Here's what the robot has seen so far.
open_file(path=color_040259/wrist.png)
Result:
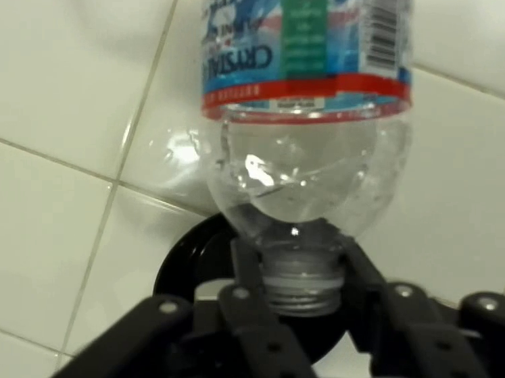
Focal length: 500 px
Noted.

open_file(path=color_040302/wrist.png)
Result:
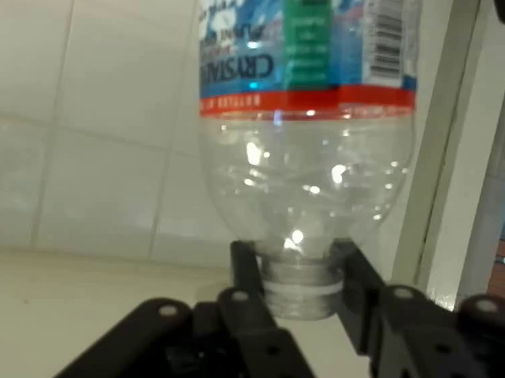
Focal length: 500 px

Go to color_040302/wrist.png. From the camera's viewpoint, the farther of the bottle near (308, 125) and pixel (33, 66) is pixel (33, 66).
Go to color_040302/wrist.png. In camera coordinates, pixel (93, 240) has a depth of 44.8 cm.
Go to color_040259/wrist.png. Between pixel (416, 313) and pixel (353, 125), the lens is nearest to pixel (416, 313).
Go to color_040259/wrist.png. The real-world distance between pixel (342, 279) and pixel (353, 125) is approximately 4.8 cm.
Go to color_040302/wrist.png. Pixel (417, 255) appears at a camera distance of 68.0 cm.
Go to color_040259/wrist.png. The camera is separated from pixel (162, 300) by 11.8 cm.
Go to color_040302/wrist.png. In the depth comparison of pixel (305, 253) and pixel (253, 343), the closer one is pixel (253, 343).
